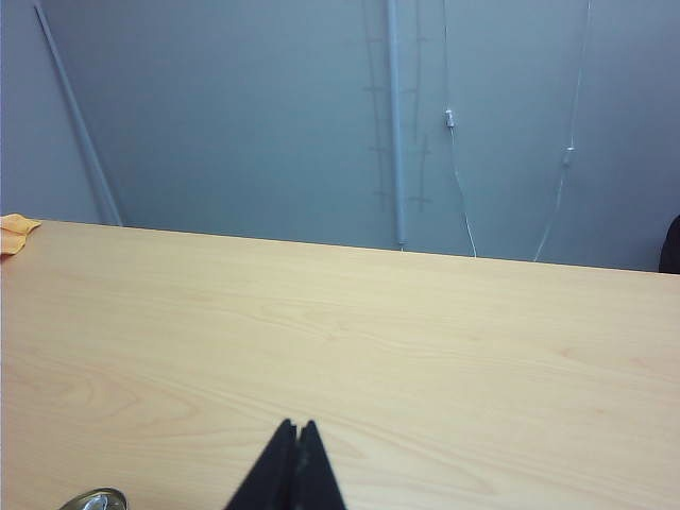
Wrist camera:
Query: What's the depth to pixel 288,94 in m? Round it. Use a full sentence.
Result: Pixel 288,94 appears at a camera distance of 2.1 metres.
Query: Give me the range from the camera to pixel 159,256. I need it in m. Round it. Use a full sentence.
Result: Pixel 159,256 sits 0.8 metres from the camera.
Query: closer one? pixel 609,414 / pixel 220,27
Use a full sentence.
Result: In this photo, of pixel 609,414 and pixel 220,27, the one closer to the camera is pixel 609,414.
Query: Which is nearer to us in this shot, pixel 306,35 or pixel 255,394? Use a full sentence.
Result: Of pixel 255,394 and pixel 306,35, the one nearer the lens is pixel 255,394.
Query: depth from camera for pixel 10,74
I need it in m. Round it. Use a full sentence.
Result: Pixel 10,74 appears at a camera distance of 2.0 metres.
